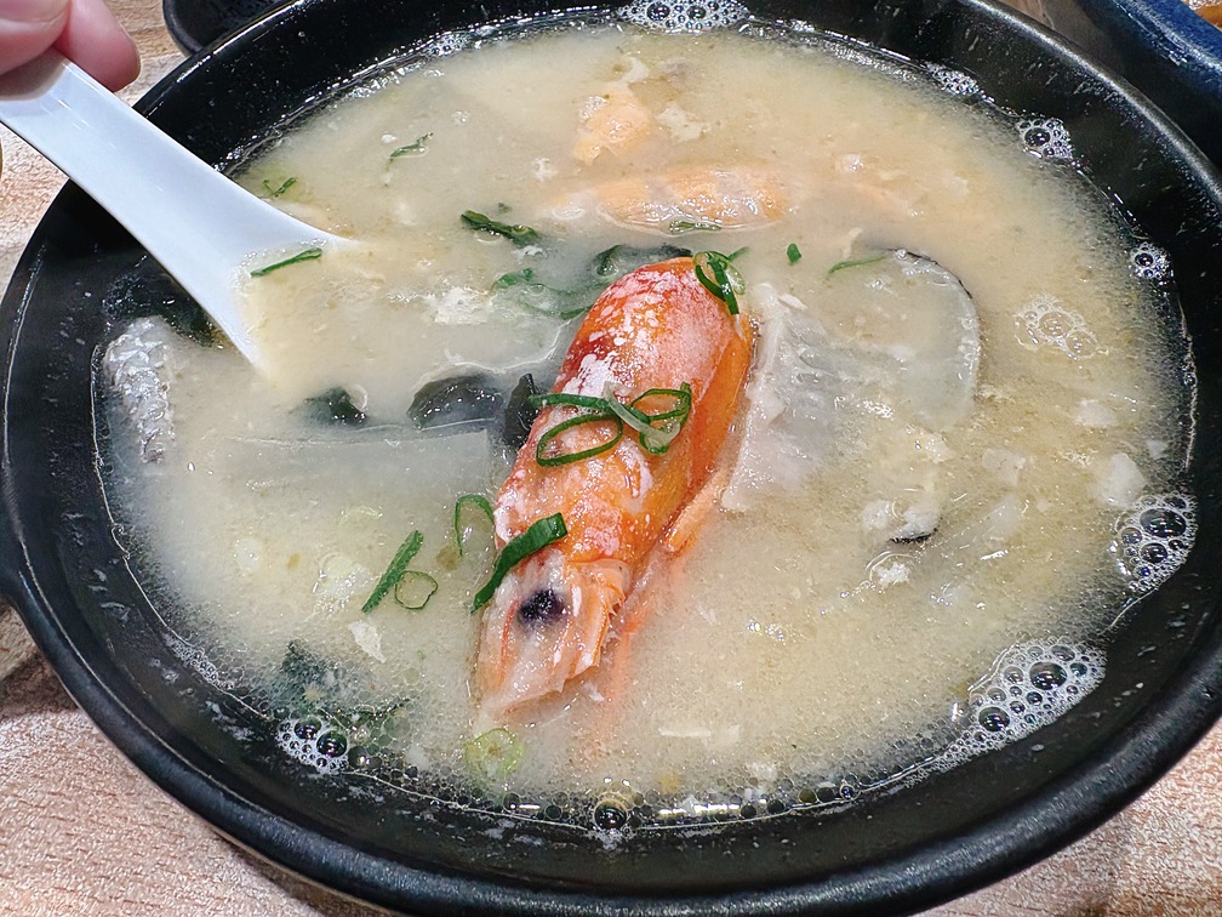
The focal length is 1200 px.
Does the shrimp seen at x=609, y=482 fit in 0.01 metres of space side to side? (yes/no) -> No.
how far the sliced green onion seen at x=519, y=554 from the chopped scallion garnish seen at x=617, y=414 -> Around 0.03 metres.
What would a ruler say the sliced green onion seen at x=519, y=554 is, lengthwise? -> Around 0.02 metres.
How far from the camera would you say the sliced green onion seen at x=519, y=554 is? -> Around 0.18 metres.
